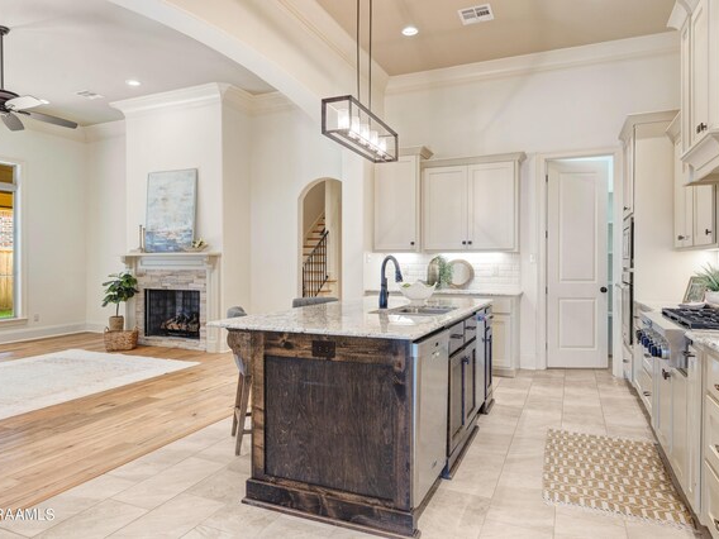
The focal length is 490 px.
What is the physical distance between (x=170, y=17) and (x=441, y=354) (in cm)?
307

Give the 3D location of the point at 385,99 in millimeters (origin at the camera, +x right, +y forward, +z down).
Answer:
(338, 6466, -2228)

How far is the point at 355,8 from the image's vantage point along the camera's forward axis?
467cm

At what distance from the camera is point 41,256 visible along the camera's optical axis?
26.8 feet

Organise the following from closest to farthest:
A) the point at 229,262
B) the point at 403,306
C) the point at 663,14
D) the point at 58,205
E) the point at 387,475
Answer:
the point at 387,475 → the point at 403,306 → the point at 663,14 → the point at 229,262 → the point at 58,205

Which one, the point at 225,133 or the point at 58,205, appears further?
the point at 58,205

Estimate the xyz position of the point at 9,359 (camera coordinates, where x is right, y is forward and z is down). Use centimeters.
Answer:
(-450, 625, 116)

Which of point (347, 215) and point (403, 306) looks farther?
point (347, 215)

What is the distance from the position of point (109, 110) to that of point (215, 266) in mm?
3352

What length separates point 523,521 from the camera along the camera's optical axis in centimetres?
240

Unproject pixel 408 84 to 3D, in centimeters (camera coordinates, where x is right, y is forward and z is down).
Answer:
(62, 631, -237)

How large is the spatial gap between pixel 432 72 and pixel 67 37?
13.6ft

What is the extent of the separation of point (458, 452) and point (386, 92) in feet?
15.8

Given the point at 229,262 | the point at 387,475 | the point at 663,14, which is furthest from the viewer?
the point at 229,262

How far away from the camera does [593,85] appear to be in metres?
5.61

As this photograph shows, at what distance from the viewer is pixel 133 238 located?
752 centimetres

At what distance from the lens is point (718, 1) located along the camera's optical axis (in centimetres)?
253

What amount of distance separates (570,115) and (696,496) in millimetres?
4533

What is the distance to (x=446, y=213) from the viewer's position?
5.89m

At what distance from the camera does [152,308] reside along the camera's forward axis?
743 cm

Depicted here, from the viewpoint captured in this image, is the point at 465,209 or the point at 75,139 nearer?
the point at 465,209

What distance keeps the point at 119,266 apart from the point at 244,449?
6413 mm

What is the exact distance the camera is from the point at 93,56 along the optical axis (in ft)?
18.6
